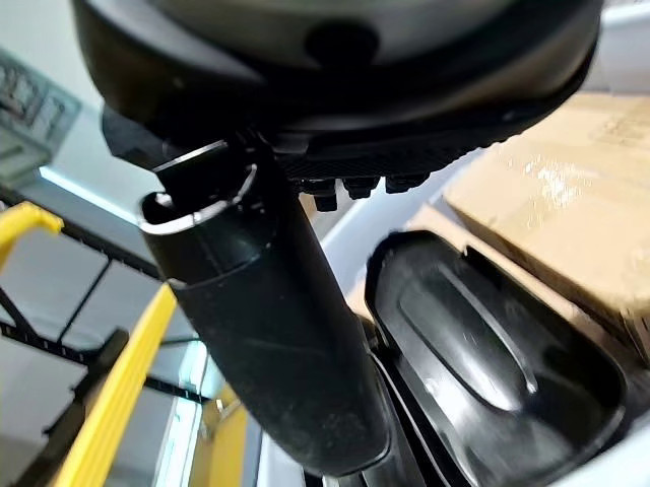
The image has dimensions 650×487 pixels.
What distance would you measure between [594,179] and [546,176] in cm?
4.1

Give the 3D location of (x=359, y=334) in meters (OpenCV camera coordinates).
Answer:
(0.009, 0.021, 0.078)

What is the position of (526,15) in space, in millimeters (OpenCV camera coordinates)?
(28, -33, 42)

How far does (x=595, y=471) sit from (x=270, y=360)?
18.2cm

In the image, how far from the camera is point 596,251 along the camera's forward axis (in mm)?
227

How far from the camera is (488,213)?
0.319 meters

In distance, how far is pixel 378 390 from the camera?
0.084m

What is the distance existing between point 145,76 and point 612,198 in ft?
1.059

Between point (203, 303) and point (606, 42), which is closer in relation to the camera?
point (203, 303)

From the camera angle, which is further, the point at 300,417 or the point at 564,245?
the point at 564,245

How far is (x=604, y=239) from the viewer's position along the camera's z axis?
22.8 centimetres

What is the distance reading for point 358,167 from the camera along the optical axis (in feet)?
0.244

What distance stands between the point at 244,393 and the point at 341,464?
37 millimetres

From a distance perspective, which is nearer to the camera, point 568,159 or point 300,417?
point 300,417

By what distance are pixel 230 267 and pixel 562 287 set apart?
27.6 cm

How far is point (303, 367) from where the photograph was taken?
0.226ft

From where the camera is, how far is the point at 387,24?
1.78 inches

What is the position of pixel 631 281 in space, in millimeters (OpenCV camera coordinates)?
(202, 20, 200)

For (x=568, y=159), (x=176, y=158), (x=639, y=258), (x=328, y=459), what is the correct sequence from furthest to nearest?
(x=568, y=159)
(x=639, y=258)
(x=328, y=459)
(x=176, y=158)

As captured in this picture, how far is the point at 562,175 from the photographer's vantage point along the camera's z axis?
0.288 m

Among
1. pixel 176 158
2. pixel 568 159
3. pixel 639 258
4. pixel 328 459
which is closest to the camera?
pixel 176 158

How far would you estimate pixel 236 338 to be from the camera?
0.210 ft
